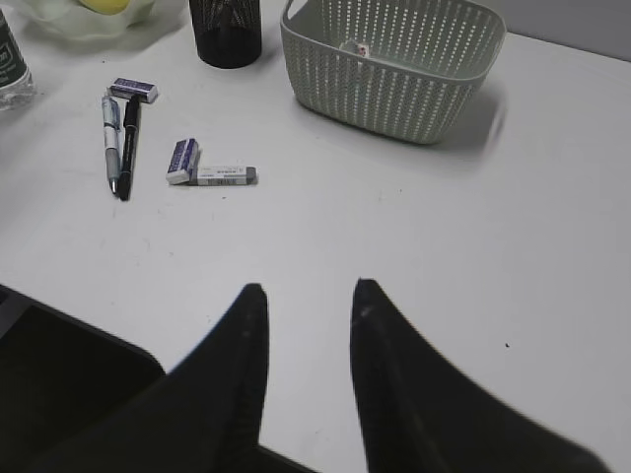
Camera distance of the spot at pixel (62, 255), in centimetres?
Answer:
39.4 centimetres
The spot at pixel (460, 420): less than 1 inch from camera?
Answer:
nope
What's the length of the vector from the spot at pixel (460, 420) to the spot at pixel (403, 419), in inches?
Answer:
0.3 inches
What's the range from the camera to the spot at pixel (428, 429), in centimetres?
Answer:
6.3 centimetres
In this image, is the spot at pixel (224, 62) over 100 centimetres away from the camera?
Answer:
nope
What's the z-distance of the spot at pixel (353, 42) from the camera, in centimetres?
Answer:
56.5 centimetres
